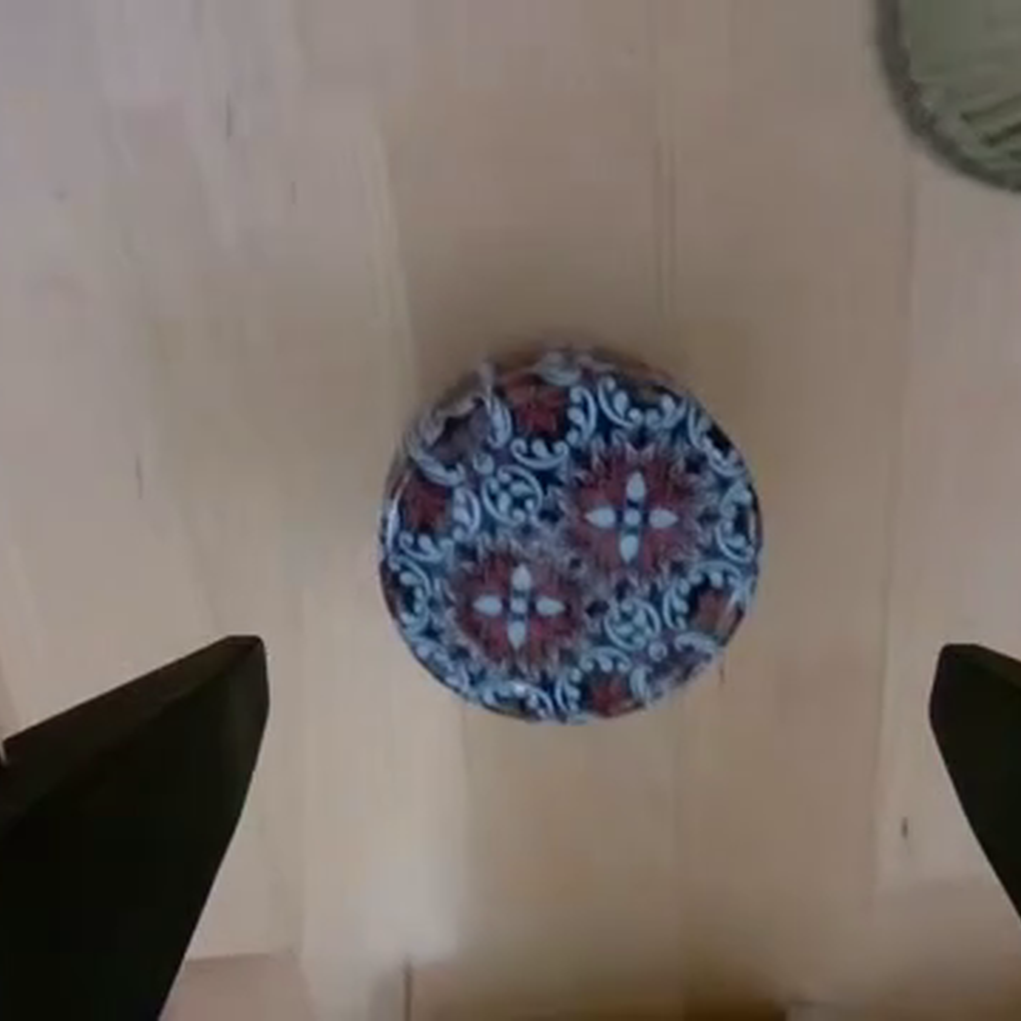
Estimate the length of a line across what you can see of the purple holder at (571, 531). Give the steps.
True span ≈ 6.1 cm
Edges: (378, 534), (761, 534)
Apparent span = 761 − 378 = 383 px
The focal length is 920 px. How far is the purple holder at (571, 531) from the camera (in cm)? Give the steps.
Depth = focal length × true span ÷ apparent span = 920 × 6.1 ÷ 383 = 14.7 cm
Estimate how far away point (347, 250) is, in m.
0.165
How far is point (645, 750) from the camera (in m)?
0.207
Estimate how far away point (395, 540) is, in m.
0.144
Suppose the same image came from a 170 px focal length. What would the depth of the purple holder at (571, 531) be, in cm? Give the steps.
Depth = focal length × true span ÷ apparent span = 170 × 6.1 ÷ 383 = 2.7 cm
